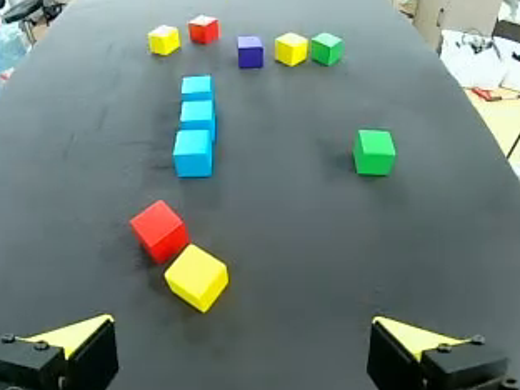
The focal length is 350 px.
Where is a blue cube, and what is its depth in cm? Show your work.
Location: (194, 149)
Edges: (193, 129), (193, 175)
Size in pixels = 175 - 129 = 46 px
True size ≈ 4.2 cm
Distance from the camera = focal length · true size / size in pixels = 350 · 4.2 / 46 = 32.0 cm
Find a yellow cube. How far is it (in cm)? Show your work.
Location: (197, 277)
Edges: (182, 299), (210, 256)
Size in pixels = √((210 - 182)² + (299 - 256)²) = 51 px
True size ≈ 3.6 cm
Distance from the camera = focal length · true size / size in pixels = 350 · 3.6 / 51 = 24.7 cm
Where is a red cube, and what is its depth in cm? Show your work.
Location: (160, 229)
Edges: (143, 244), (178, 219)
Size in pixels = √((178 - 143)² + (244 - 219)²) = 43 px
True size ≈ 3.2 cm
Distance from the camera = focal length · true size / size in pixels = 350 · 3.2 / 43 = 26.0 cm
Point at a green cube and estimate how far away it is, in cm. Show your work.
Location: (375, 149)
Edges: (375, 130), (375, 174)
Size in pixels = 174 - 130 = 44 px
True size ≈ 4.0 cm
Distance from the camera = focal length · true size / size in pixels = 350 · 4.0 / 44 = 31.8 cm
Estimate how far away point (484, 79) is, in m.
1.627
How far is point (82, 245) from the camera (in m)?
0.279
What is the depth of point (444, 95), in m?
0.392
